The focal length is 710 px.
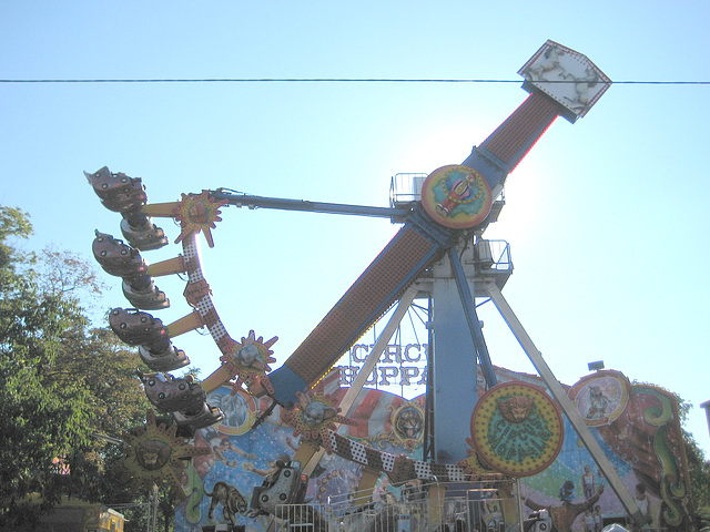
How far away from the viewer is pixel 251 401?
27625 millimetres

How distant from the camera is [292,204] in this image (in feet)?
64.3

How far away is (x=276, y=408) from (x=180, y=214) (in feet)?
39.5

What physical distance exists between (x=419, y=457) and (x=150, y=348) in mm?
14305

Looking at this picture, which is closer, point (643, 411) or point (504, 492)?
point (504, 492)

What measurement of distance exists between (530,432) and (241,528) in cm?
1236

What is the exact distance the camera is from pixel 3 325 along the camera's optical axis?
847 inches

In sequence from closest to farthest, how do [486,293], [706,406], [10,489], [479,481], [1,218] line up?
1. [706,406]
2. [479,481]
3. [10,489]
4. [486,293]
5. [1,218]

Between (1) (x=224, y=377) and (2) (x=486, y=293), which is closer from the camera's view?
(1) (x=224, y=377)

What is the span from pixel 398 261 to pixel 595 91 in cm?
810

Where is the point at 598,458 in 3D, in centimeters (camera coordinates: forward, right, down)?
(1845, 636, 503)

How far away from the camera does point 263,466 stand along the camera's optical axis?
87.5ft

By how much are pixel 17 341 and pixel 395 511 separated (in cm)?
1363

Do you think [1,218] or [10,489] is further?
[1,218]

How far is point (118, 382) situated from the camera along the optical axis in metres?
25.9

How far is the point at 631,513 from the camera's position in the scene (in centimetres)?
1891

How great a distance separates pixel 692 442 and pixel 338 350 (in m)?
30.2

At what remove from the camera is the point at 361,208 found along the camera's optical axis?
20.1 metres

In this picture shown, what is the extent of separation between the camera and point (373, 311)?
18.7 meters

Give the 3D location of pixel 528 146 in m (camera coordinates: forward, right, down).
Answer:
(21.06, 5.17, -3.55)

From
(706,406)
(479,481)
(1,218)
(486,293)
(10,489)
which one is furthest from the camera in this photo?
(1,218)

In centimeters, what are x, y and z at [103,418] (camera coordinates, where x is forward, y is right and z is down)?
(2466, -877, 532)

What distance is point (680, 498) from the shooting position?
25250 mm
